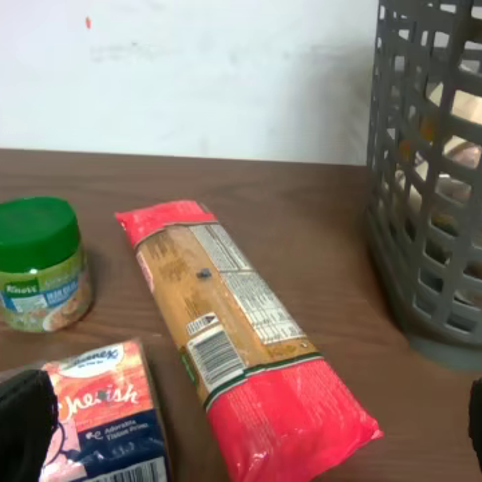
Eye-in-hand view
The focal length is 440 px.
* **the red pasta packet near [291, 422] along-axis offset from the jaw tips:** 3.9 in
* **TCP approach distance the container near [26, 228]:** 7.6 in
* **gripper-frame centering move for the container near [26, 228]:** 6.3 in to the left, then 1.9 in down
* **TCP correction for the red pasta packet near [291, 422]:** 0.6 in to the right, then 4.8 in down
